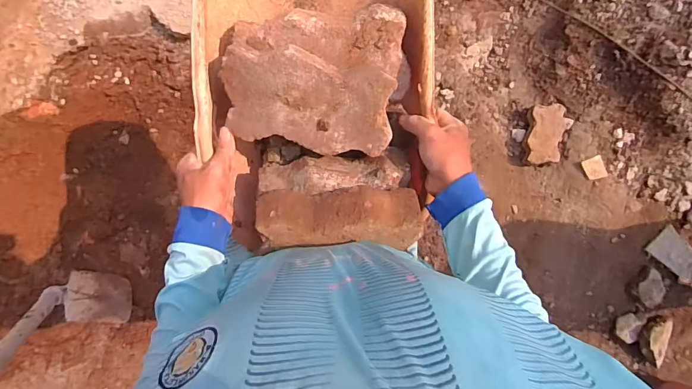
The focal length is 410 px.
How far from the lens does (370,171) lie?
1.830 feet

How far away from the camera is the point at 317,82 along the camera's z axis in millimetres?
486

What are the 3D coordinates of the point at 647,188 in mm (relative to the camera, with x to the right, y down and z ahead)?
(1088, -23, 1485)

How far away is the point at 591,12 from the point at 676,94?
38.1cm

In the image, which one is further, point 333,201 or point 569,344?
point 333,201

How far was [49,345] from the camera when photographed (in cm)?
130.8

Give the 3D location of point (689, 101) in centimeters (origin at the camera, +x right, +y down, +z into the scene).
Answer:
(110.9, -30.0, 132.9)

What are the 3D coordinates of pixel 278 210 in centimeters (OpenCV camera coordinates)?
(-8.0, 1.9, 48.8)

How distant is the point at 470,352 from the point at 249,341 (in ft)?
0.456

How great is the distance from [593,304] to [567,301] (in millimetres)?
103

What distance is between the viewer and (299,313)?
0.293 meters

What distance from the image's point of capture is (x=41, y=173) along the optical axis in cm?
124.5

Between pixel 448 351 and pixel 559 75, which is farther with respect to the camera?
pixel 559 75

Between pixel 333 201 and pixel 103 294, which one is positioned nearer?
pixel 333 201

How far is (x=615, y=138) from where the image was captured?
144.0 centimetres

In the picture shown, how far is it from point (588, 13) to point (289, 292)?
151.8cm

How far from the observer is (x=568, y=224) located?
4.882 feet

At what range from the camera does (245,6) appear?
56.0cm

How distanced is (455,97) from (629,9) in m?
0.589

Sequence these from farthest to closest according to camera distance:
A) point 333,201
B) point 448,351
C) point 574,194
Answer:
point 574,194, point 333,201, point 448,351

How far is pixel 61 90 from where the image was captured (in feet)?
3.841

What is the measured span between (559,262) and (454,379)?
147.1 cm

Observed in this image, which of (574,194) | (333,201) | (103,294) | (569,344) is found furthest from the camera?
(574,194)
